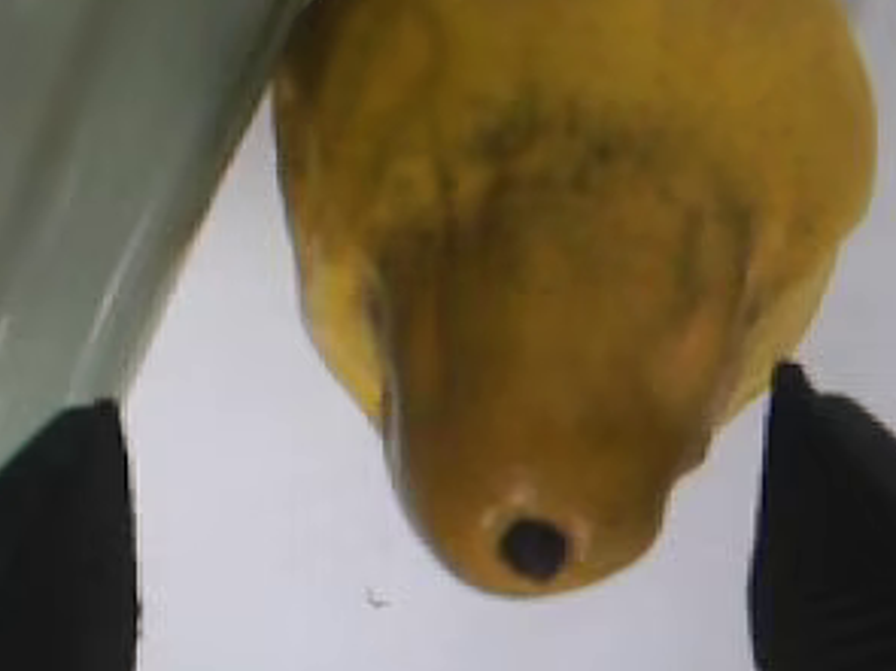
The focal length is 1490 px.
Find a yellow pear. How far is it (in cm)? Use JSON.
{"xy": [575, 126], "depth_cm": 14.5}
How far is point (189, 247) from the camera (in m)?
0.208
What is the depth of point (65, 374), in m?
0.211
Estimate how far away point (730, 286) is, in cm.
14.4
